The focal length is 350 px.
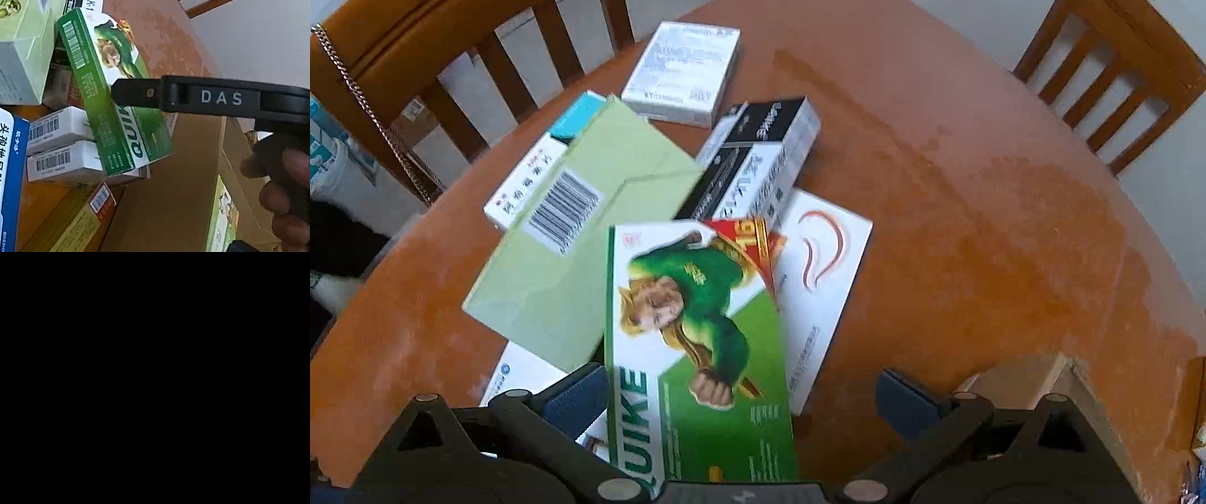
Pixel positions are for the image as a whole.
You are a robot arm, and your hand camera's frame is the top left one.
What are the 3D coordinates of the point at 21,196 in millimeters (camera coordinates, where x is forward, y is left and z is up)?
(255, 103, -54)

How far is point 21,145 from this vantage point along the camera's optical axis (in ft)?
0.808

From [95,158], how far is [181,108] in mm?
91

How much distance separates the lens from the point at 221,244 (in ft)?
1.448

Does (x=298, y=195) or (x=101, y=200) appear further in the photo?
(x=101, y=200)

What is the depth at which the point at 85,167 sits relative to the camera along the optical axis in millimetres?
238

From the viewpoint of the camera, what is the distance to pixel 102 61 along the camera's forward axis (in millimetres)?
244

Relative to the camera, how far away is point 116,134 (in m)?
0.233

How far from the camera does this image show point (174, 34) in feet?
2.045

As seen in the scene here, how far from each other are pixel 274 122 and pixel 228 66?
130.8 centimetres

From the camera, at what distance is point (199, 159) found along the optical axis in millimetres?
348

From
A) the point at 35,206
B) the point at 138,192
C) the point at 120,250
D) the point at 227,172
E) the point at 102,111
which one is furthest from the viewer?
the point at 227,172

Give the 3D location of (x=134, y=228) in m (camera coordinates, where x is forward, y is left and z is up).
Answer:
(0.313, 0.018, -0.093)

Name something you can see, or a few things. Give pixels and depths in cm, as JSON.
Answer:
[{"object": "cardboard box", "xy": [162, 219], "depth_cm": 30.6}, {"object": "yellow-green box", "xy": [58, 247], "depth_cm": 22.5}]

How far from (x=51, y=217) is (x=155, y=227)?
0.092 metres

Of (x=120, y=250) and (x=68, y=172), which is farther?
(x=120, y=250)

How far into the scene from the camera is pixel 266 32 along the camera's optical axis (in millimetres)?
1320

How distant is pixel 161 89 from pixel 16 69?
0.298ft
